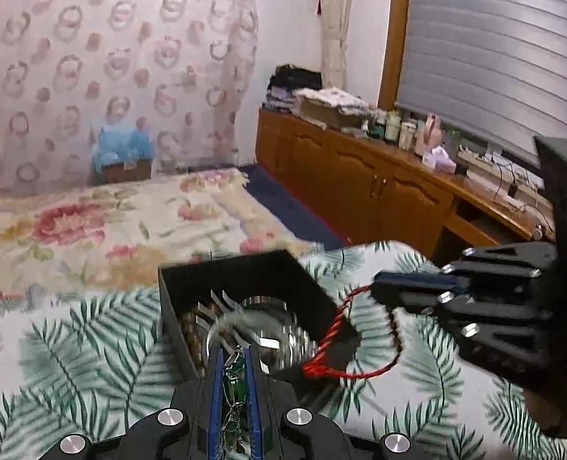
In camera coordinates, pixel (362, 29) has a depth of 71.6 in.
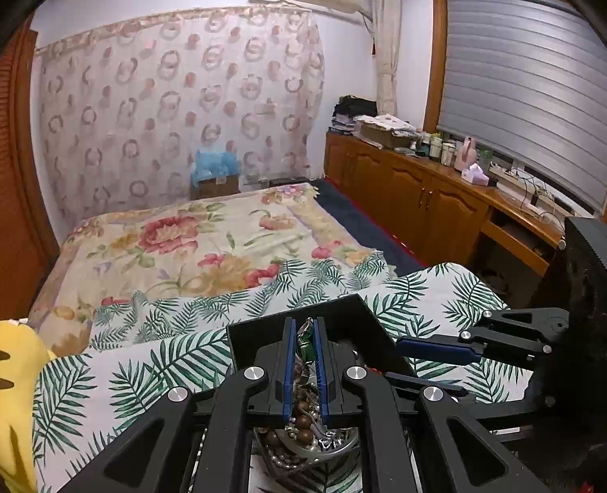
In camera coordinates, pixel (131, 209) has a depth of 62.8 in.
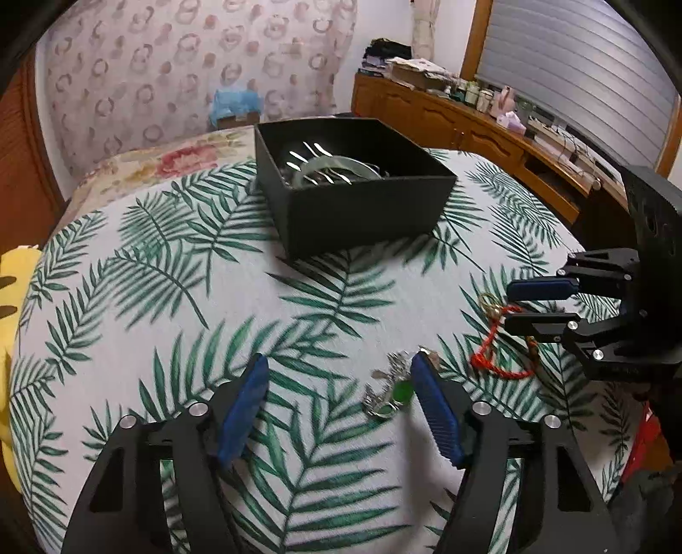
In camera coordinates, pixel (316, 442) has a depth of 4.3 in.
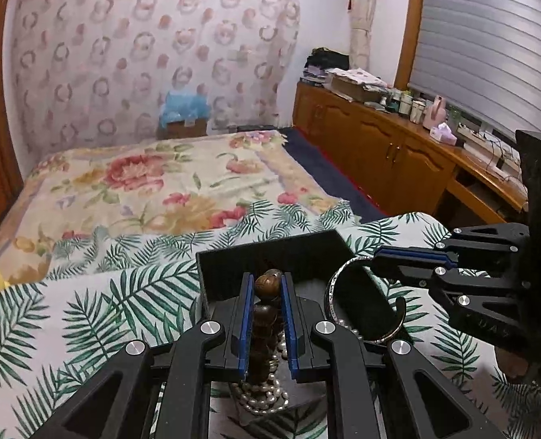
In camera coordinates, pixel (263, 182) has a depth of 36.7 in.
